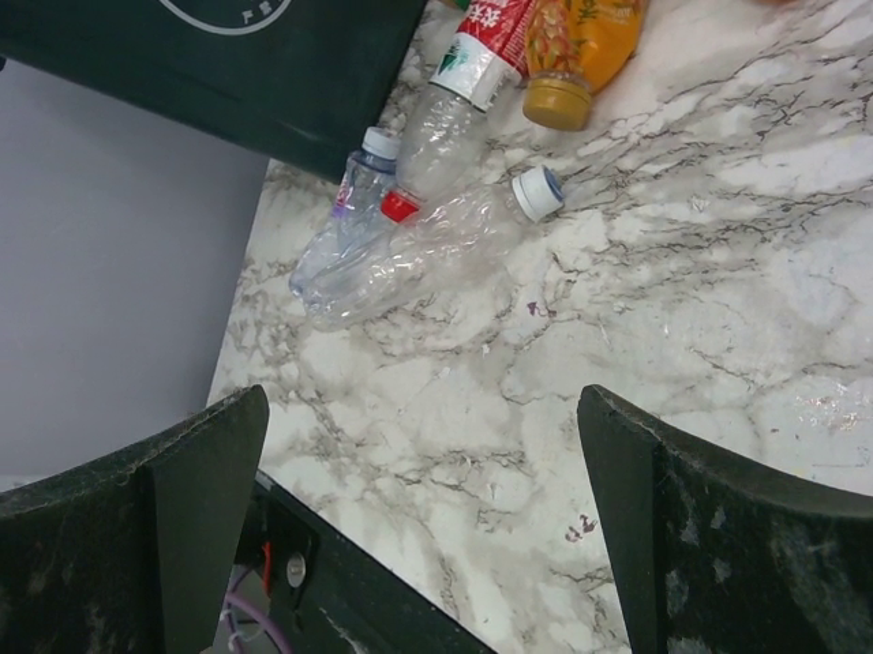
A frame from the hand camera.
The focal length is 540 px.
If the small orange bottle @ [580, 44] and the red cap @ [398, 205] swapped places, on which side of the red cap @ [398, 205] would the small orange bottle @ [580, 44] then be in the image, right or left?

left

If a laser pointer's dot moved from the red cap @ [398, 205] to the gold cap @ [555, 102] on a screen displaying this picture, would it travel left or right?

right

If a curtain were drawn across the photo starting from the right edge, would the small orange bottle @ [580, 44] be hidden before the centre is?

yes

